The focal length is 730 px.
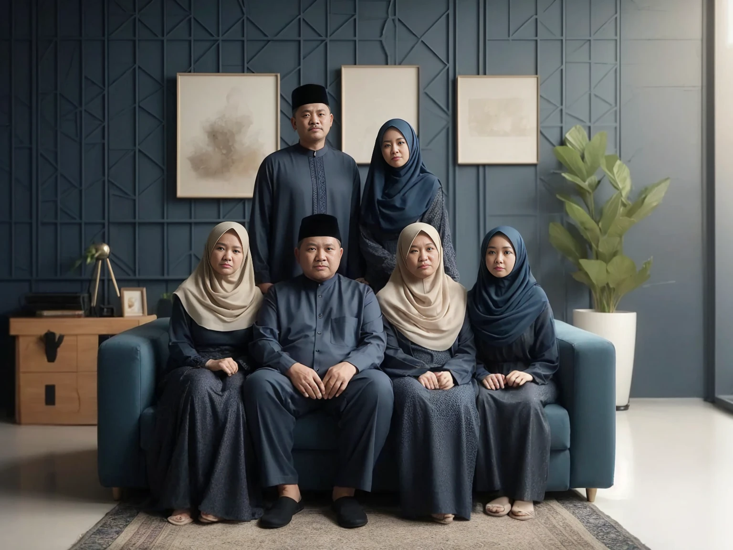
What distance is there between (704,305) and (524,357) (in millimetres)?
2307

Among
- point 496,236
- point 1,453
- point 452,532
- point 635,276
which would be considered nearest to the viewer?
point 452,532

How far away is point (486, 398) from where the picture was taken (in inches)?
107

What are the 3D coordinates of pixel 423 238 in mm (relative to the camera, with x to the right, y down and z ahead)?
(224, -141, 2883)

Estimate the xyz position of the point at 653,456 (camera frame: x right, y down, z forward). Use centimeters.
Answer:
(134, 85, 344)

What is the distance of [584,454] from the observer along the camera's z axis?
275cm

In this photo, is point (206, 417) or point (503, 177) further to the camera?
point (503, 177)

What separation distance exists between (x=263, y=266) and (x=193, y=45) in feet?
6.54

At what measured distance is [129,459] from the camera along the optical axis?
108 inches

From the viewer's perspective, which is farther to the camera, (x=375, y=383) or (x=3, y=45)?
(x=3, y=45)

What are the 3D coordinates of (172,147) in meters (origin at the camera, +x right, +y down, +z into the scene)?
(-1.20, -0.79, 4.55)

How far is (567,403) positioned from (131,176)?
3.03 m

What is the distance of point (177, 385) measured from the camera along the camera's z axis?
106 inches

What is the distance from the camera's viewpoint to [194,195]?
452cm

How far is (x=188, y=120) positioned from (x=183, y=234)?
0.70 meters

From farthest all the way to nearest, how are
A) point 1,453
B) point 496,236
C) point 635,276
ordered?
point 635,276, point 1,453, point 496,236

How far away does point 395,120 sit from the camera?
120 inches

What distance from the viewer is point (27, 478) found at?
3.09 m

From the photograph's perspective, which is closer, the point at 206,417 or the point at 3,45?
the point at 206,417

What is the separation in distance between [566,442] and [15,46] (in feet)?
13.0

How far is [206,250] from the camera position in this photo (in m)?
2.96

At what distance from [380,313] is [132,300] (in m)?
2.06

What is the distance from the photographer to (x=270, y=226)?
3312 millimetres
